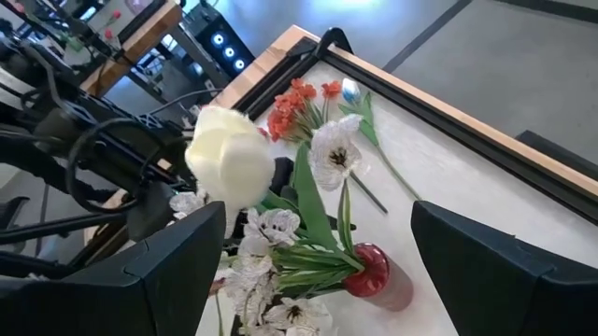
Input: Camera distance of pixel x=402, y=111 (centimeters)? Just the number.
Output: 48.8
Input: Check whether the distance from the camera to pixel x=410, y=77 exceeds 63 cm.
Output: yes
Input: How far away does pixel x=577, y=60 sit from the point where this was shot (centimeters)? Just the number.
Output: 119.5
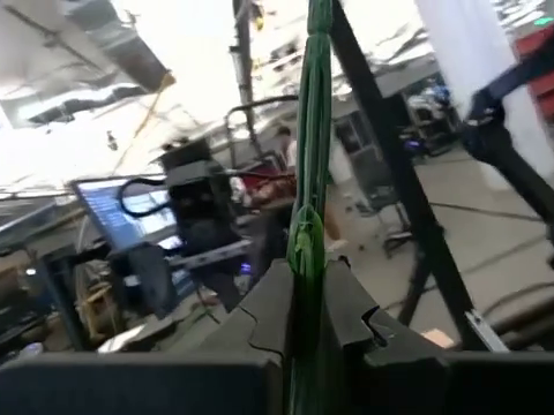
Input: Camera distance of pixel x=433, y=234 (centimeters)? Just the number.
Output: 65.0
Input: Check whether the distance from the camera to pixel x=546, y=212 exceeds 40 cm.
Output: yes
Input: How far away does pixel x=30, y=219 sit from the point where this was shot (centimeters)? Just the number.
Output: 448.9
